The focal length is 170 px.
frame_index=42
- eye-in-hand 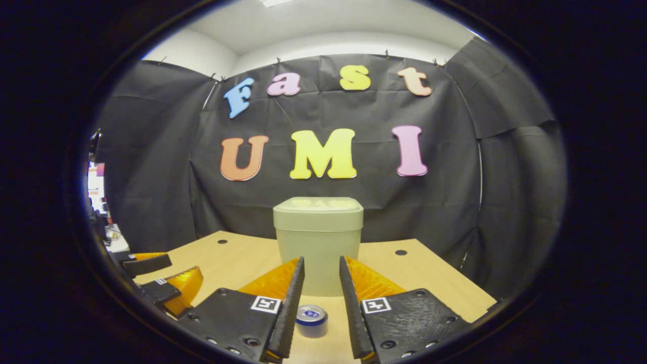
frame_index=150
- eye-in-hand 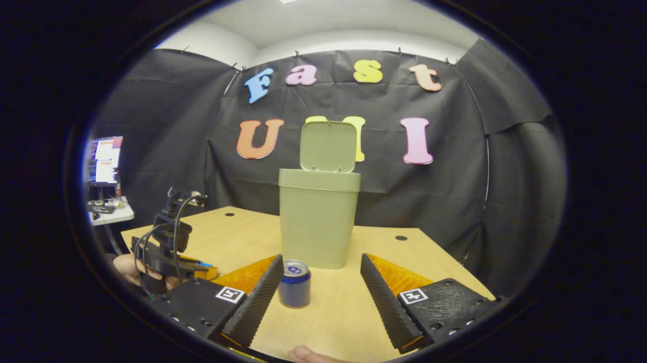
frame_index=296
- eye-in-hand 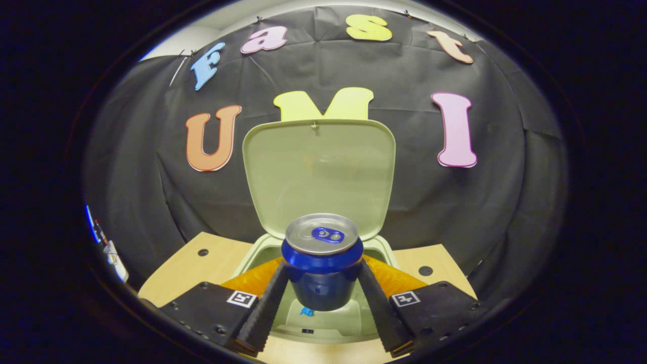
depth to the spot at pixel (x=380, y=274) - 0.096 metres
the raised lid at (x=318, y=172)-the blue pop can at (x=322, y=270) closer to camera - the blue pop can
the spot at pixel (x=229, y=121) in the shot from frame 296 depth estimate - 0.504 metres
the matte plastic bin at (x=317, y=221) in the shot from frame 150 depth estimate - 0.383 metres
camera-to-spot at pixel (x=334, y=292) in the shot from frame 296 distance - 0.102 metres
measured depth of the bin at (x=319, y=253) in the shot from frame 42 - 0.337 metres
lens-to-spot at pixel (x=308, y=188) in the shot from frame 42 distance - 0.850 metres
